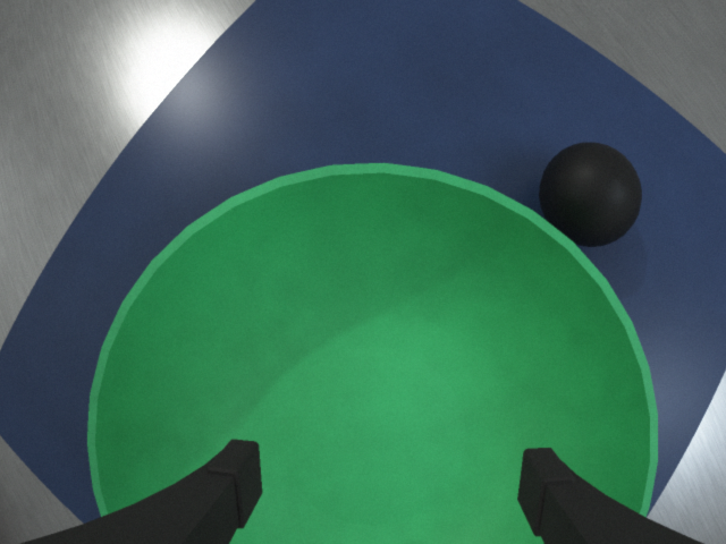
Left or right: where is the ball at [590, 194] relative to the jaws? Right
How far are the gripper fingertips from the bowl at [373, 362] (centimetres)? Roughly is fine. 8 centimetres
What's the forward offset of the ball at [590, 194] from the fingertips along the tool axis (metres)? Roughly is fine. 0.06 metres
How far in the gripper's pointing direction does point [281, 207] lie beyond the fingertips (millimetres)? 47 millimetres
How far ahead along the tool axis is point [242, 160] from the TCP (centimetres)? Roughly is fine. 10 centimetres
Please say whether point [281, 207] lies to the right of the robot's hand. No
